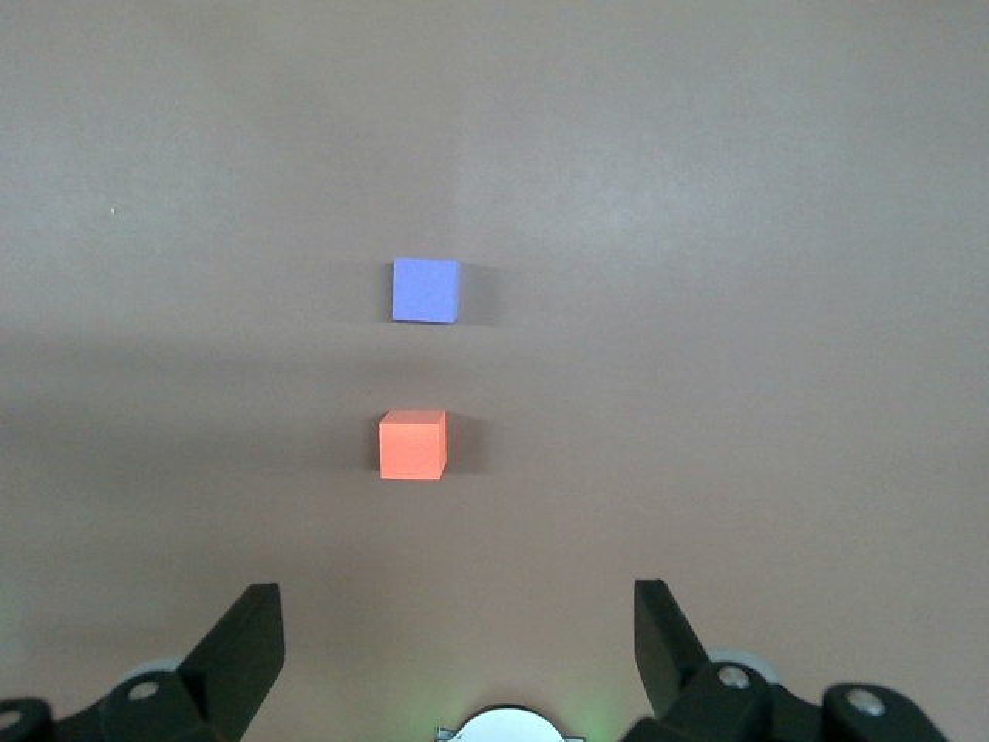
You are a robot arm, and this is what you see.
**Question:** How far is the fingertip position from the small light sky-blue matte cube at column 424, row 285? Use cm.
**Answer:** The distance from the fingertips to the small light sky-blue matte cube at column 424, row 285 is 44.9 cm.

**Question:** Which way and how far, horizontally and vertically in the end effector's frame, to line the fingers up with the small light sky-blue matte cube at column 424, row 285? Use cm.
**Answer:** The in-plane displacement from the gripper axis to the small light sky-blue matte cube at column 424, row 285 amounts to 5.7 cm left and 9.6 cm up.

